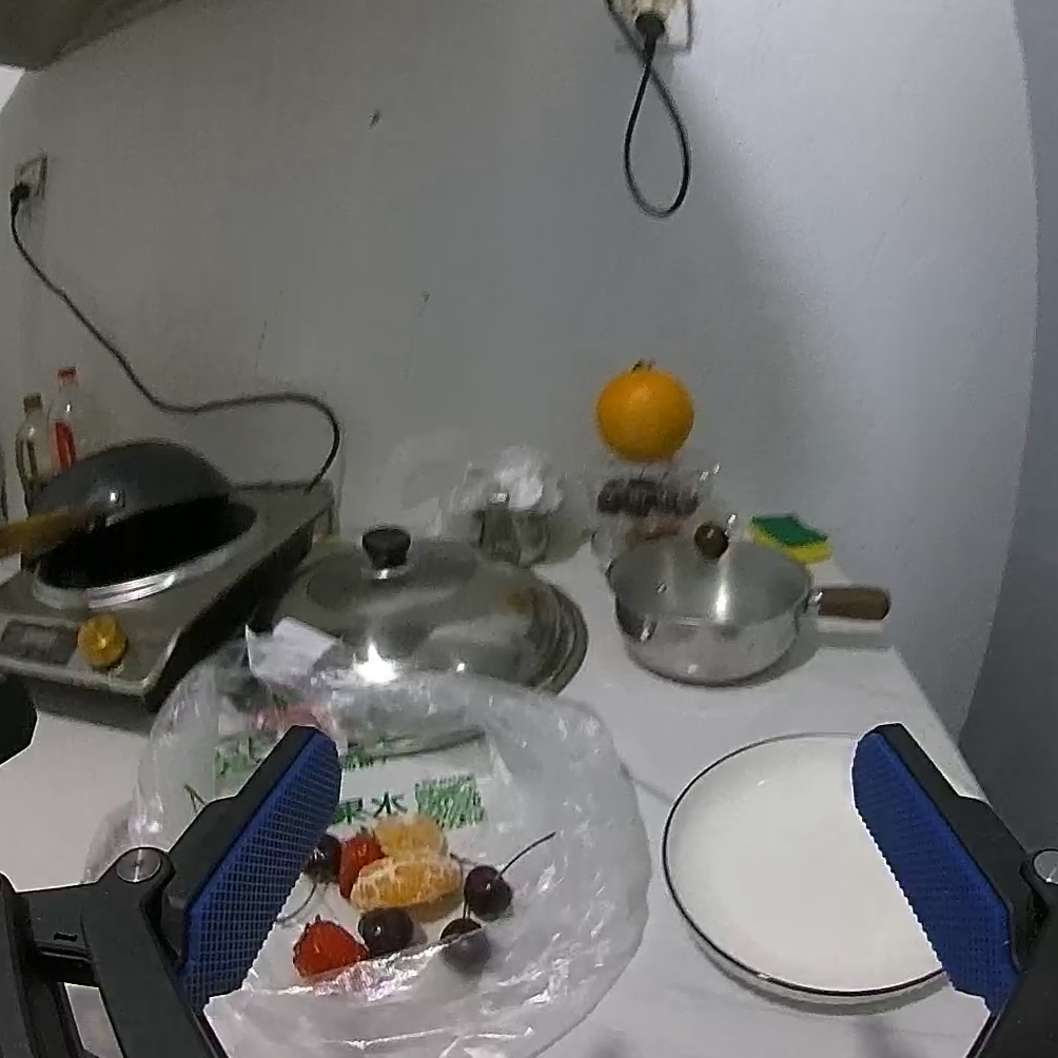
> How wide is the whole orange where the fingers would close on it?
I'd say 9.1 cm.
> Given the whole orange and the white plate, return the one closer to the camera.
Pretty sure it's the white plate.
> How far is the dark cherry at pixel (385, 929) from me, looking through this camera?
Estimated at 26.2 cm.
